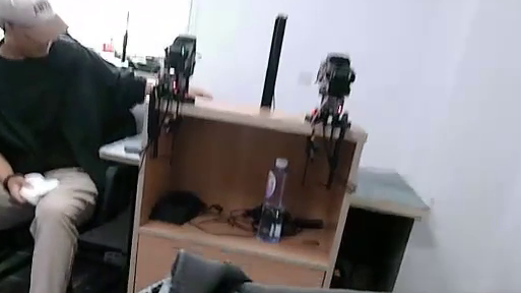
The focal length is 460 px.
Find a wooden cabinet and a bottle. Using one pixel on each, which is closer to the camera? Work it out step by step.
Wooden cabinet: at (240, 174), depth ≈ 133.2 cm
Bottle: at (275, 199), depth ≈ 121.1 cm
Compare the depths: 121.1 < 133.2
Closer to the camera: bottle
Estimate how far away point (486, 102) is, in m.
1.328
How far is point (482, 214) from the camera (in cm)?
127.7
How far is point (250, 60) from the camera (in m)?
1.674
